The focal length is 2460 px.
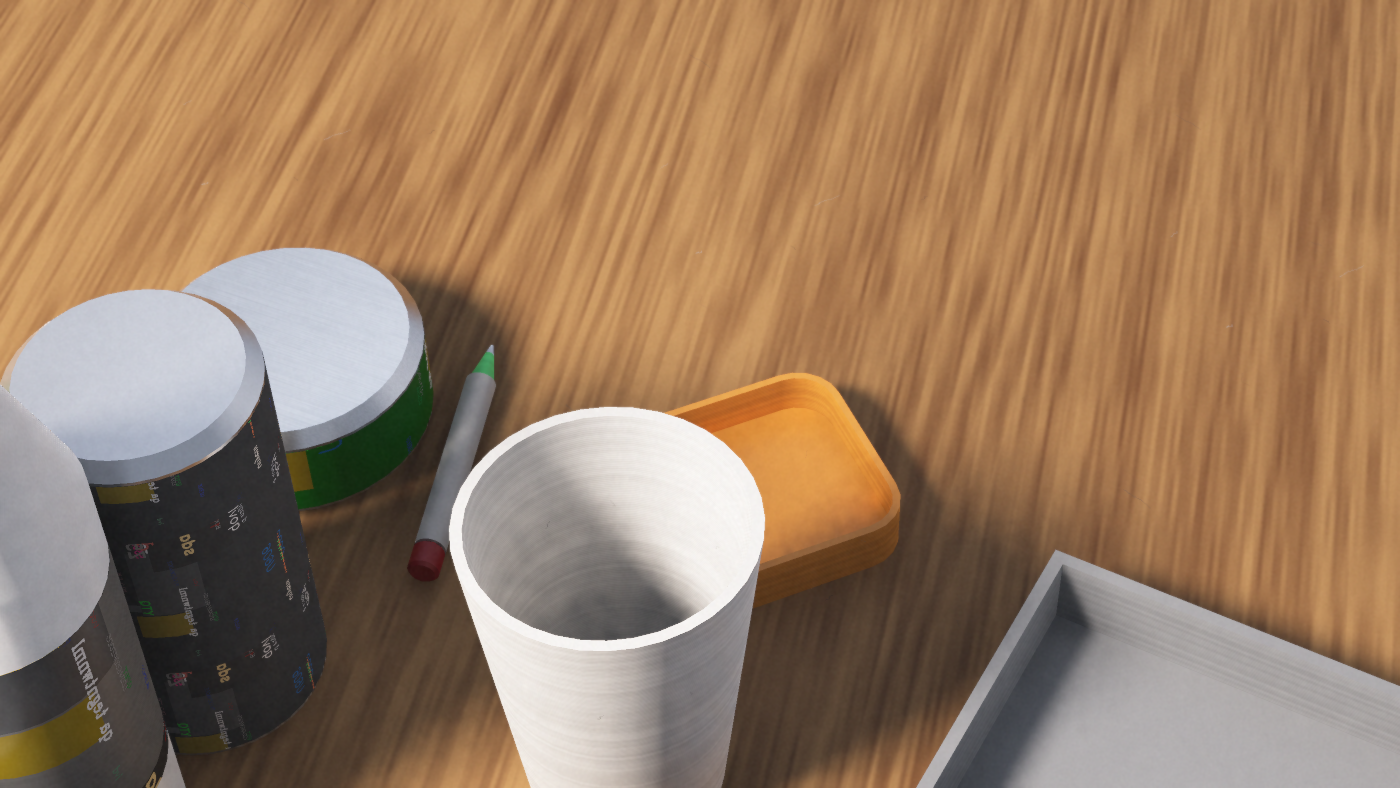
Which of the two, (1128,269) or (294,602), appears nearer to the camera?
(294,602)

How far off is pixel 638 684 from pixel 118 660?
4.88 inches

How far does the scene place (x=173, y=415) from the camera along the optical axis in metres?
0.598

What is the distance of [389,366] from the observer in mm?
727

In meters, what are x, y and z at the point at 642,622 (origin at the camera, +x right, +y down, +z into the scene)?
(-0.016, 0.062, 0.667)

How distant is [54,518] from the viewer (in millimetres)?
545

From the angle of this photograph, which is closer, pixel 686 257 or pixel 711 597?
pixel 711 597

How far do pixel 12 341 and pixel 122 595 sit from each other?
0.223 meters

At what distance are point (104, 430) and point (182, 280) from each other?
0.706ft

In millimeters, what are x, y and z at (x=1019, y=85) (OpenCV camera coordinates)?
(112, -108, 859)

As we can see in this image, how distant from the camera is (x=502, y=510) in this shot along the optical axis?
24.42 inches

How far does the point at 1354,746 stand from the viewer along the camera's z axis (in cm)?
66.7

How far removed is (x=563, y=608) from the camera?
0.658 meters

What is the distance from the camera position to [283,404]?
71.8 centimetres

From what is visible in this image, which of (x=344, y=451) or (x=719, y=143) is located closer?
(x=344, y=451)

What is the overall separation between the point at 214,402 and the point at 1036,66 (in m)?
0.375

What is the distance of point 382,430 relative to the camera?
2.379ft
